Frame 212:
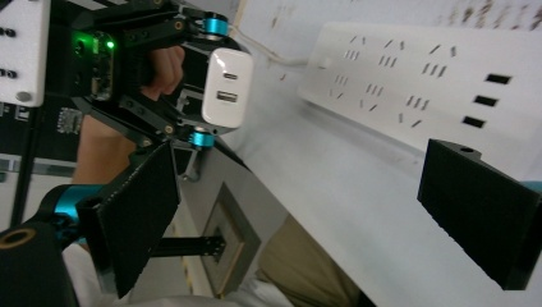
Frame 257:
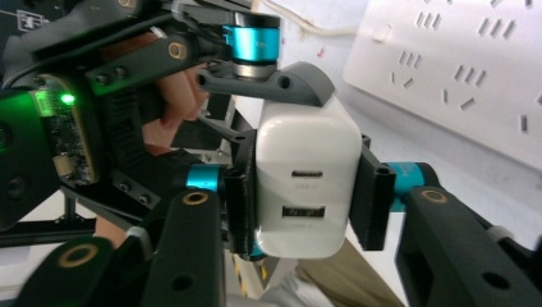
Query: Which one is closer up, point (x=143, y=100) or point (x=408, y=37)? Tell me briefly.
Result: That would be point (x=143, y=100).
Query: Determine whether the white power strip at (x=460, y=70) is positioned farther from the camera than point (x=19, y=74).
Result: Yes
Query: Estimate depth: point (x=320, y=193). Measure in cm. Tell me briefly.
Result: Roughly 8.6 centimeters.
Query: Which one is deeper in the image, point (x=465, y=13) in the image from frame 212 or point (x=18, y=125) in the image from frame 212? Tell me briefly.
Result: The more distant is point (x=18, y=125) in the image from frame 212.
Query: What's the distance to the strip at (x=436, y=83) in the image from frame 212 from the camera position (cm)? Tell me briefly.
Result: The camera is 19.5 centimeters from the strip at (x=436, y=83) in the image from frame 212.
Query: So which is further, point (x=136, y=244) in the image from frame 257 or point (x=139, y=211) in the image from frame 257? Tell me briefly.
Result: That would be point (x=139, y=211) in the image from frame 257.
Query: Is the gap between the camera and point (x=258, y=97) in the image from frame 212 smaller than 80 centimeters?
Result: Yes
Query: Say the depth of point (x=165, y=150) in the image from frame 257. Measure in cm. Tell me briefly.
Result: About 15.2 centimeters.
